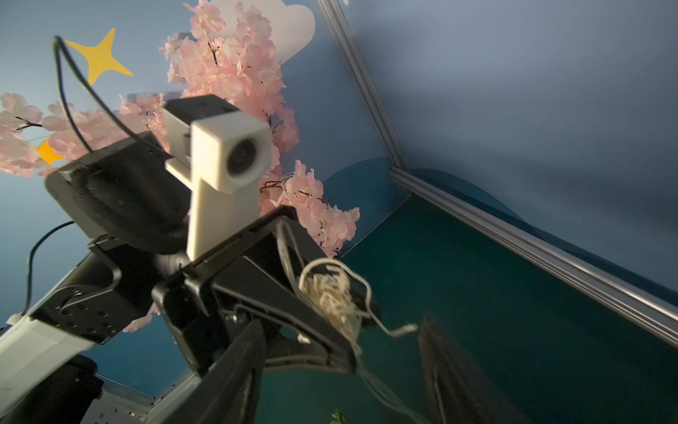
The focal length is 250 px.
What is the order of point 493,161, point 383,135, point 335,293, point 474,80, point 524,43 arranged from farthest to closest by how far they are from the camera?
point 383,135
point 493,161
point 474,80
point 524,43
point 335,293

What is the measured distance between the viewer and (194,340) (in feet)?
0.452

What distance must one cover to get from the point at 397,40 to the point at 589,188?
0.372 meters

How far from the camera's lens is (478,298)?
504 millimetres

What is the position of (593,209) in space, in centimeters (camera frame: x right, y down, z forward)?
(35.3, -0.4, 34.5)

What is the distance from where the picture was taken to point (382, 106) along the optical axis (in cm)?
64.4

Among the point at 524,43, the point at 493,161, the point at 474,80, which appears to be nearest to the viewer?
the point at 524,43

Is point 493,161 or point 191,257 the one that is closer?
point 191,257

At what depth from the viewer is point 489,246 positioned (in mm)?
564

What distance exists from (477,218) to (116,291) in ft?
1.894

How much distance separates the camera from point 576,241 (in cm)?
40.8

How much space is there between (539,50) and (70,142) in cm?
55.6

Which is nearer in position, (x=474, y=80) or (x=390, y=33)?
(x=474, y=80)

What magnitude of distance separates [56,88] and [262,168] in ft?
1.892

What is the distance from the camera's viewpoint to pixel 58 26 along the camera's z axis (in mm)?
391

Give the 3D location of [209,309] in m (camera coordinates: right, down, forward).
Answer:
(-0.067, 0.046, 0.129)

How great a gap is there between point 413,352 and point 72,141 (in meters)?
0.610

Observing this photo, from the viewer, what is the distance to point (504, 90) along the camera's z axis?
34.0 centimetres

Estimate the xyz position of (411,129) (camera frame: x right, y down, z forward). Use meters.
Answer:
(0.179, -0.193, 0.605)

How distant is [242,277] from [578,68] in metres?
0.372

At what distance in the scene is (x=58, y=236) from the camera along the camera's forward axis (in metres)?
0.501

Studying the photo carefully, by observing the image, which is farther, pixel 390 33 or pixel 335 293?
pixel 390 33

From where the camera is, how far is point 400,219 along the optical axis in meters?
0.764
